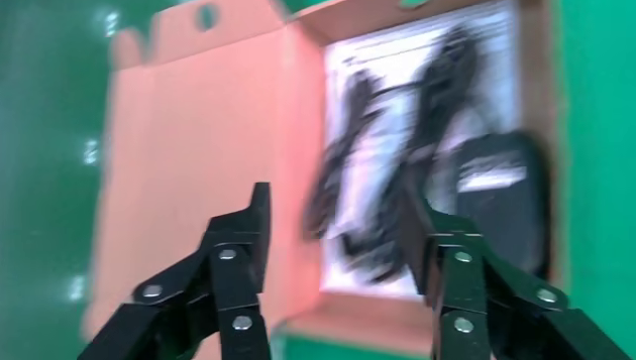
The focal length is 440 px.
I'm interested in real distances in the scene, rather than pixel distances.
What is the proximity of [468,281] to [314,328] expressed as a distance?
0.22 metres

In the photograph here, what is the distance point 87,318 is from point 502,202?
490mm

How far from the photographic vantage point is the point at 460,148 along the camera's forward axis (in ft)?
0.92

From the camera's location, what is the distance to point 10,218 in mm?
645

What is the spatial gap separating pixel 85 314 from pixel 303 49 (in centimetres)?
41.9

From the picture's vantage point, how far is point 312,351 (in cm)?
34.4

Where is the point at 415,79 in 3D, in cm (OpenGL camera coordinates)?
(6.8, 7.1, -31.0)

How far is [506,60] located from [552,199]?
9.2 centimetres

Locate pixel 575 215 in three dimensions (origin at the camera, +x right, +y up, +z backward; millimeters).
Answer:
(147, -20, -251)

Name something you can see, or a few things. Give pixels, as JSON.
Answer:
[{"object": "cable", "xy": [433, 122]}]

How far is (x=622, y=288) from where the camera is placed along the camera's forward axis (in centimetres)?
23.6

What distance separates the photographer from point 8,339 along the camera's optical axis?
59.7cm

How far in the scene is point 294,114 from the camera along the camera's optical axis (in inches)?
13.41

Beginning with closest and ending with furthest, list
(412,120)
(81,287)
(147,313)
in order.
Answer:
(147,313) < (412,120) < (81,287)

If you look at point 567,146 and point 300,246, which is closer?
point 567,146

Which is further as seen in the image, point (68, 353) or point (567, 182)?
point (68, 353)

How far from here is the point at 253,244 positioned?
12.4cm

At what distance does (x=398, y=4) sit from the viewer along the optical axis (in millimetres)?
301
